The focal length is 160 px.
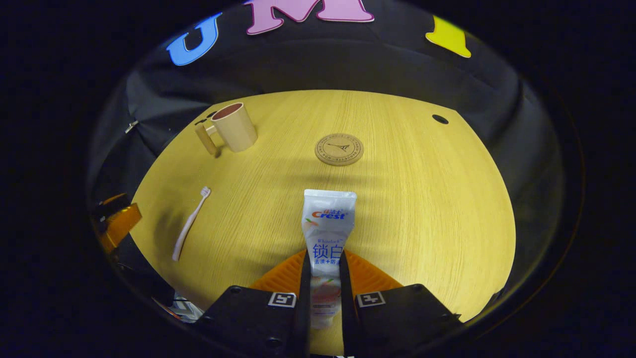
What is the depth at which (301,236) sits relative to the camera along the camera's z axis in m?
0.204

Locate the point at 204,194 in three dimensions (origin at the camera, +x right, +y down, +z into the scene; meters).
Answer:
(-0.226, 0.024, 0.256)

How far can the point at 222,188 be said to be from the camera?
26.8cm

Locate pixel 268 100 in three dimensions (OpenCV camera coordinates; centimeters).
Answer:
(-19.0, -35.1, 49.8)

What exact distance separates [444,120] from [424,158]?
0.260m

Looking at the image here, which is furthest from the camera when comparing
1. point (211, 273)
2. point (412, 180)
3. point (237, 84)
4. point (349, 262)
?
point (237, 84)

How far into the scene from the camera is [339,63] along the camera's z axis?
14.21 inches

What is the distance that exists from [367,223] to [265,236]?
14.7cm

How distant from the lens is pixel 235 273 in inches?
6.82

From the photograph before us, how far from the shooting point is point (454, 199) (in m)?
0.211

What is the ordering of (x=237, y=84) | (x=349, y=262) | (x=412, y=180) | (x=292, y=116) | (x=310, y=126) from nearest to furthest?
(x=349, y=262)
(x=412, y=180)
(x=310, y=126)
(x=292, y=116)
(x=237, y=84)

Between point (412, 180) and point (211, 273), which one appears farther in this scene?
point (412, 180)

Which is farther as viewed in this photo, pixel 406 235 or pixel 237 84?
pixel 237 84

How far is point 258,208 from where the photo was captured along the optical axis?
23.9cm

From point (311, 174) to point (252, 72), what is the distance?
20.39 inches

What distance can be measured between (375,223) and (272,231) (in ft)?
0.480

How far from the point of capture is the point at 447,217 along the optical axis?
7.63 inches

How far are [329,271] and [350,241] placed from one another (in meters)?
0.084

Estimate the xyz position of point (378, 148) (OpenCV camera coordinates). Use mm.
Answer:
(120, -78, 298)

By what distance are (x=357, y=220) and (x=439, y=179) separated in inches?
7.42

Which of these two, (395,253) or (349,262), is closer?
(349,262)

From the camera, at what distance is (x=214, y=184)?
277 mm

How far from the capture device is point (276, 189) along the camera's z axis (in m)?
0.259
